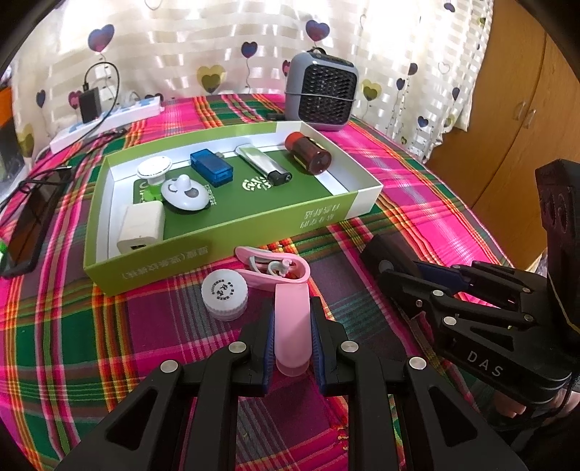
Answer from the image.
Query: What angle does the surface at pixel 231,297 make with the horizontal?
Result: 2°.
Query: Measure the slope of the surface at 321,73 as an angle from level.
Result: 84°.
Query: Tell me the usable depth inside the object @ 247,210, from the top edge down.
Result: 3.4 centimetres.
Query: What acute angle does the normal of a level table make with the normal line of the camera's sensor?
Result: 43°.
